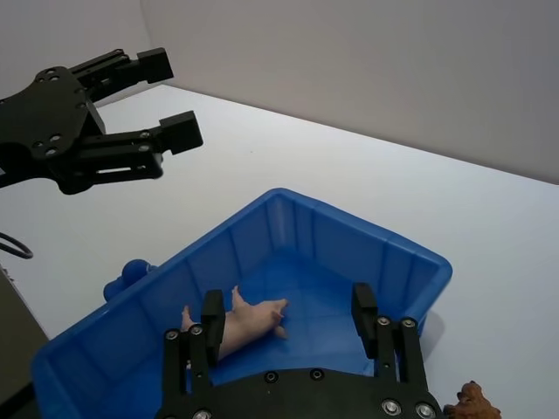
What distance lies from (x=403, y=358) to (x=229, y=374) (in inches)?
6.87

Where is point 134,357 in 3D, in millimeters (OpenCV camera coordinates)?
(-116, 120, 277)

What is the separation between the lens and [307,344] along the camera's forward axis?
0.29 meters

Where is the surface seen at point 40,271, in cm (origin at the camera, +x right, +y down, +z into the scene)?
(-28.0, 7.3, 40.3)

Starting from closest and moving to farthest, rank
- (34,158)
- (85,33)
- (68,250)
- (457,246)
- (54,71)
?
1. (34,158)
2. (54,71)
3. (457,246)
4. (68,250)
5. (85,33)

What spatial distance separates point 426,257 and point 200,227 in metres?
0.27

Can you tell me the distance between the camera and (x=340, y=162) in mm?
506

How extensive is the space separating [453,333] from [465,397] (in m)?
0.11

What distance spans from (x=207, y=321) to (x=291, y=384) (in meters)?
0.06

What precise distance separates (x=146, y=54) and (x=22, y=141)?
0.317 ft

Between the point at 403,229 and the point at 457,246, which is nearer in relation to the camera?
the point at 457,246

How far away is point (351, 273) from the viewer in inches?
12.66

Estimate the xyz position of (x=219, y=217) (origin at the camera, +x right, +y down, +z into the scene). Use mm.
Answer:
(-75, 10, 443)

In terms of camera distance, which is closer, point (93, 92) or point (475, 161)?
point (93, 92)

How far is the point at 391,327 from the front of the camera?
0.15 meters

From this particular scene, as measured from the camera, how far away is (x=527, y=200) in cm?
39.9

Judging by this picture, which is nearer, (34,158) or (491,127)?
(34,158)

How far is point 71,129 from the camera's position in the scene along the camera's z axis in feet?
0.57

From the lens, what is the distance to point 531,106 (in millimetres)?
401

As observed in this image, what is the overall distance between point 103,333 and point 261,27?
538mm

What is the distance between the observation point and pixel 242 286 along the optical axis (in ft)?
1.11

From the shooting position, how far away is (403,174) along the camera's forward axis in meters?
0.47

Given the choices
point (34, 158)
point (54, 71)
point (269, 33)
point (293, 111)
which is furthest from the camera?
point (293, 111)
